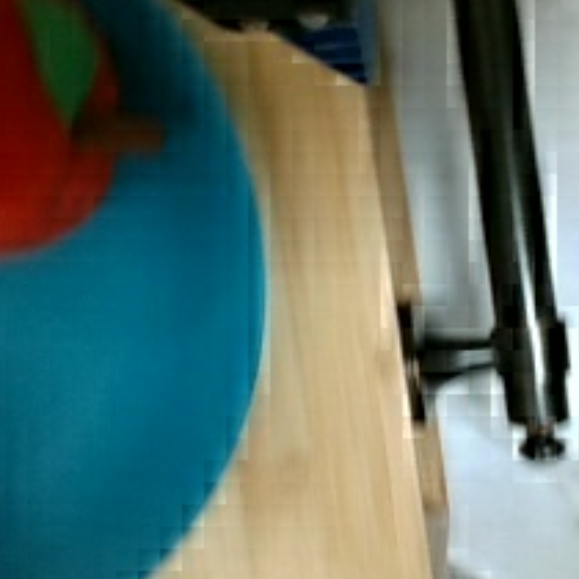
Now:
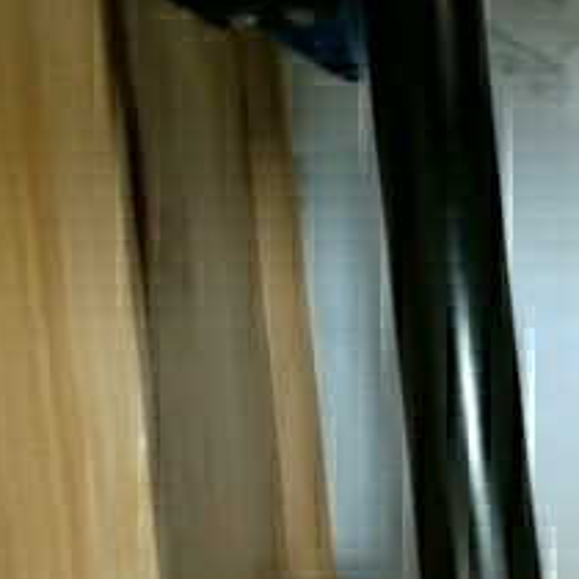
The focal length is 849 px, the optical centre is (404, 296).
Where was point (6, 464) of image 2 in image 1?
[310, 148]
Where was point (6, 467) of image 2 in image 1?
[310, 150]
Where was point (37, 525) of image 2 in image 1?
[324, 175]
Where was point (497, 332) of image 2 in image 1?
[524, 109]
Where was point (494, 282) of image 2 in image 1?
[522, 83]
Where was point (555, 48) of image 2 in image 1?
out of view
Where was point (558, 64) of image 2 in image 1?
out of view
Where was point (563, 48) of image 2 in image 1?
out of view
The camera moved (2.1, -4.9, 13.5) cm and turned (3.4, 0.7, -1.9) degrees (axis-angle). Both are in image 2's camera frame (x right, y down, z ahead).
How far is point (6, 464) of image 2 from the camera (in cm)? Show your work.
In image 1: (310, 148)
Lens distortion: small
Without the rotation = (310, 148) rotated by (-3.4, -0.7, 1.9) degrees = (304, 196)
Disparity in x = 304 − 6 = 298 px
Pixels from centre = 304 − 404 = -100 px
Depth = (focal length × move right − pixels from centre × move ahead) / disparity = (849 × 2.1 − (-100) × 13.5) / 298 = (1782.9 − (-1350)) / 298 = 3132.9 / 298 = 10.5 cm
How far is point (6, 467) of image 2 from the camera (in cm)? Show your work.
In image 1: (310, 150)
Lens distortion: small
Without the rotation = (310, 150) rotated by (-3.4, -0.7, 1.9) degrees = (304, 198)
Disparity in x = 304 − 6 = 298 px
Pixels from centre = 304 − 404 = -100 px
Depth = (focal length × move right − pixels from centre × move ahead) / disparity = (849 × 2.1 − (-100) × 13.5) / 298 = (1782.9 − (-1350)) / 298 = 3132.9 / 298 = 10.5 cm
